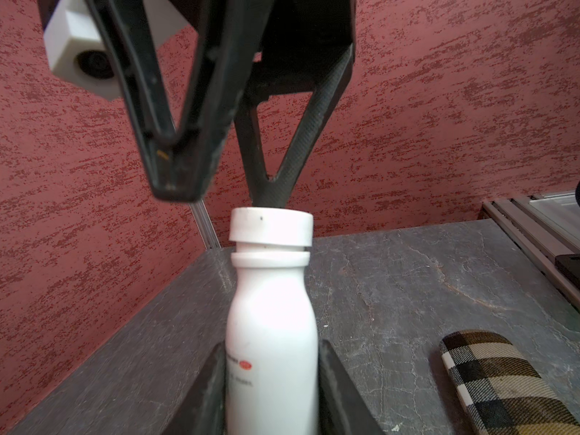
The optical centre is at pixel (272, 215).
Prompt: Can you work out the 3D position of the white bottle relative to the camera? Please use x right, y down, z forward and give the numbers in inches.
Response: (0.0, 1.3, 3.0)

Prompt: Estimate the camera-relative 3D coordinates of the lid. Units: inches. Axes: x right, y down, z forward.
Response: (-0.2, 0.1, 3.2)

